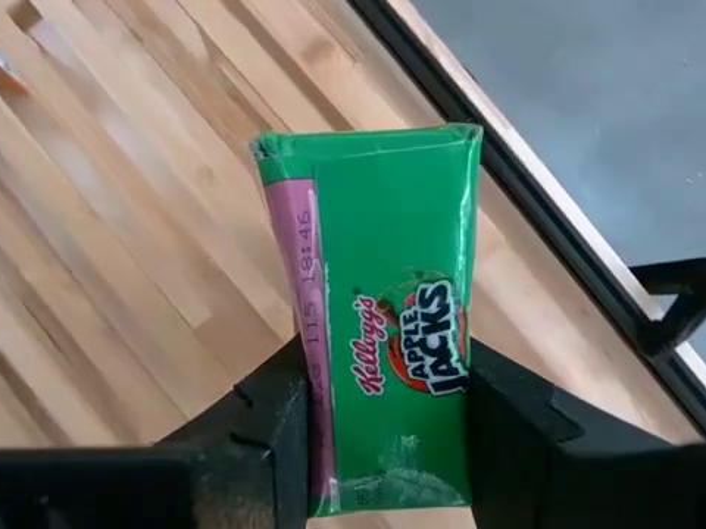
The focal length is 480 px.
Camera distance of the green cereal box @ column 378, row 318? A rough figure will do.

The camera is 79mm from the green cereal box @ column 378, row 318.

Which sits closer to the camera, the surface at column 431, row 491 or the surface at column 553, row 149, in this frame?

The surface at column 431, row 491 is nearer.

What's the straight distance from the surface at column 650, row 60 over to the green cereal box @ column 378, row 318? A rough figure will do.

Somewhere around 1639mm.

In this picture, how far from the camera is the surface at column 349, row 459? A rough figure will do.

82mm or so.

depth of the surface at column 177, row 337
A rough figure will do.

About 207mm from the camera.

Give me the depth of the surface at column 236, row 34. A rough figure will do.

Around 222mm.

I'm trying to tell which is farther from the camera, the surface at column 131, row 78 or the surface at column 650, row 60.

The surface at column 650, row 60, it's more distant.

